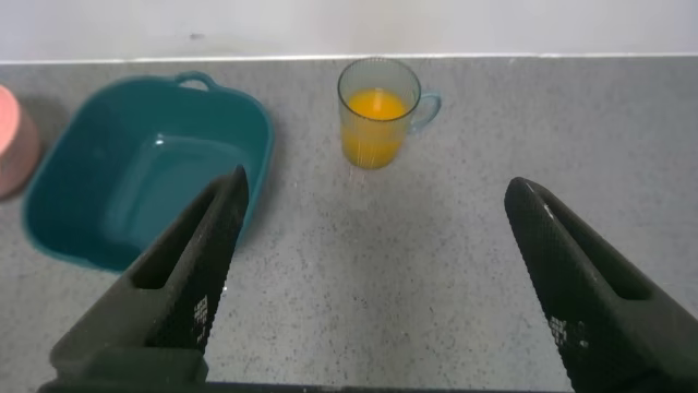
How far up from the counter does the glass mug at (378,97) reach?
Around 4.1 inches.

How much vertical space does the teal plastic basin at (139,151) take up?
Around 3.1 inches.

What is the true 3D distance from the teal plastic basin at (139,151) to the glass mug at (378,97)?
Around 11.5 inches.

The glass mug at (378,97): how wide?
Around 4.1 inches.

